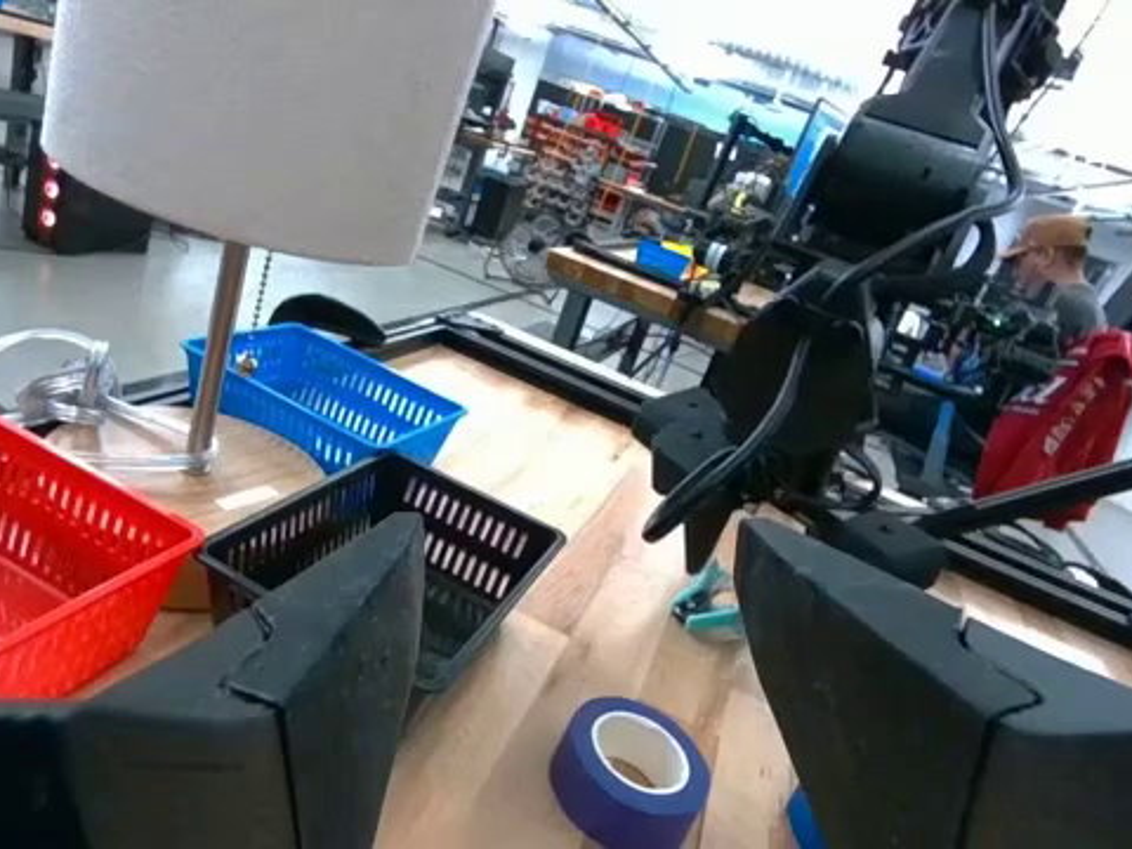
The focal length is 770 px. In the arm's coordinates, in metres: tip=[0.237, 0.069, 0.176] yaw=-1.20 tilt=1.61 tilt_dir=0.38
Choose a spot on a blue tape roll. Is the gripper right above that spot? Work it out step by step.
Blue tape roll: at (633, 812)
Where the gripper would land: below the picture
Error right in the picture ~ 0.092 m
Error up in the picture ~ 0.139 m
Picture right, in the arm's axes = (cos(yaw), sin(yaw)) = (cos(-1.20), sin(-1.20)) = (0.362, -0.932)
Picture up, in the arm's axes = (-sin(yaw), cos(yaw)) = (0.932, 0.362)
Move = error right * picture right + error up * picture up = 0.092 * (0.362, -0.932) + 0.139 * (0.932, 0.362) = (0.163, -0.035) m
Target = tip + move = (0.237, 0.069) + (0.163, -0.035) = (0.400, 0.034) m
Length of the move = sqrt(0.163**2 + (-0.035)**2) = 0.167 m
Lined up (within 0.02 m)? 0.167 >= 0.02, so no
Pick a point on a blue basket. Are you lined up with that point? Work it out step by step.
Blue basket: at (380, 409)
Where the gripper would land: below the picture
Error right in the picture ~ -0.069 m
Error up in the picture ~ 0.419 m
Picture right, in the arm's axes = (cos(yaw), sin(yaw)) = (cos(-1.20), sin(-1.20)) = (0.362, -0.932)
Picture up, in the arm's axes = (-sin(yaw), cos(yaw)) = (0.932, 0.362)
Move = error right * picture right + error up * picture up = -0.069 * (0.362, -0.932) + 0.419 * (0.932, 0.362) = (0.366, 0.216) m
Target = tip + move = (0.237, 0.069) + (0.366, 0.216) = (0.603, 0.285) m
Length of the move = sqrt(0.366**2 + 0.216**2) = 0.425 m
Lined up (within 0.02 m)? 0.425 >= 0.02, so no
